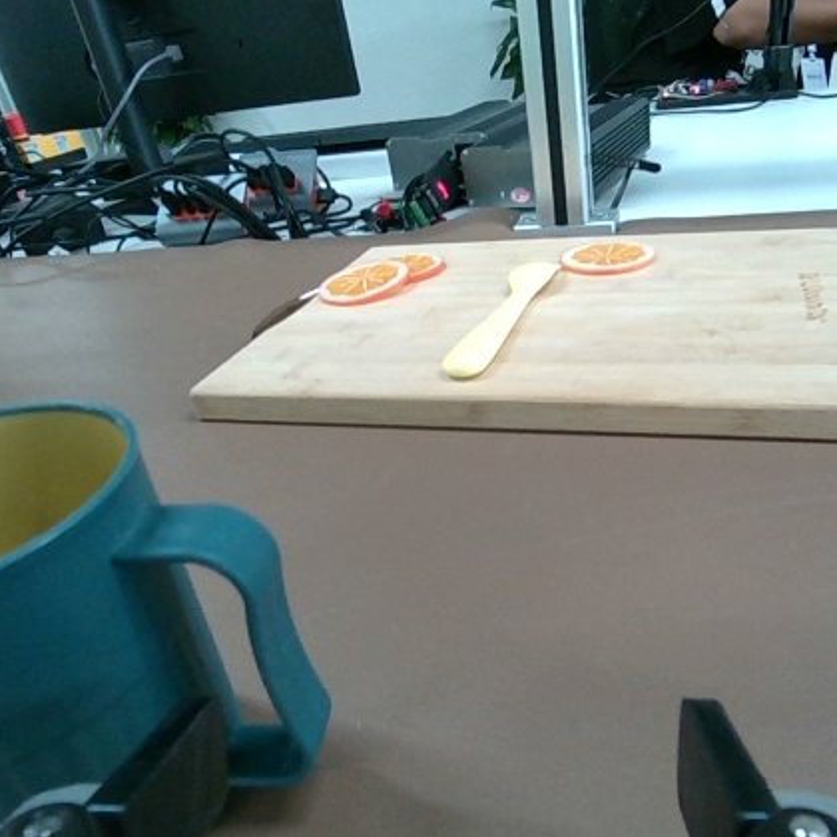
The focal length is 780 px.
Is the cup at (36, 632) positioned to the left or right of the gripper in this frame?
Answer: left
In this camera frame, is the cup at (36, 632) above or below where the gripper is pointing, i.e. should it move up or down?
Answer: up
